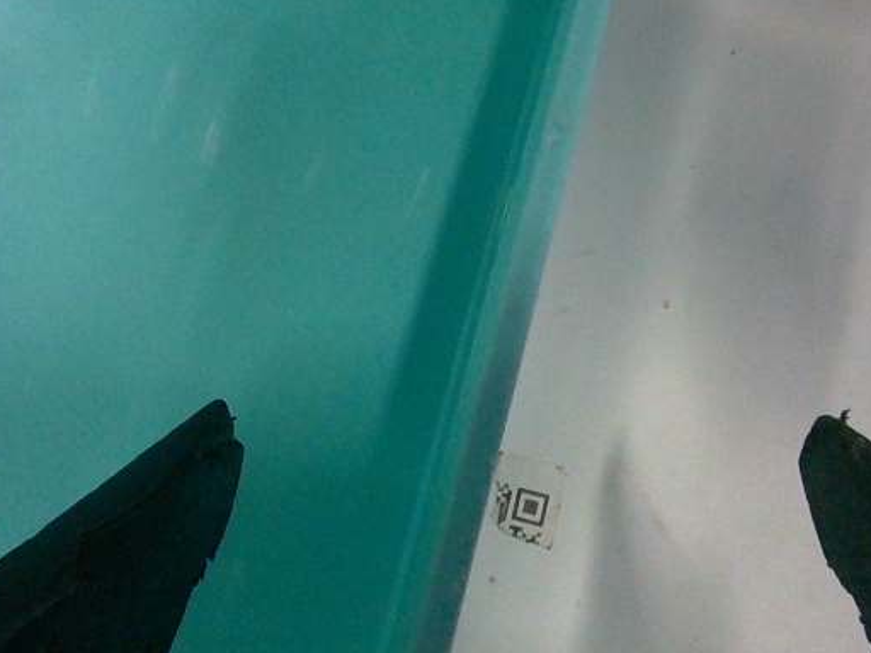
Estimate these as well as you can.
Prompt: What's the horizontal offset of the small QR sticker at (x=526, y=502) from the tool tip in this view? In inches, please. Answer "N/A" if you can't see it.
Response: right by 0.3 in

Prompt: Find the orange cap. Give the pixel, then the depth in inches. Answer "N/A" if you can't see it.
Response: N/A

